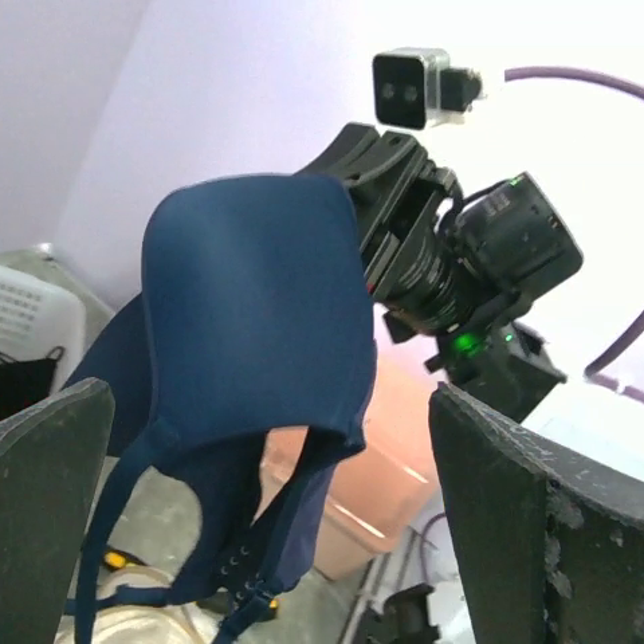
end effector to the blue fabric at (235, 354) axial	5.3 centimeters
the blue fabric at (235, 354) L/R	left
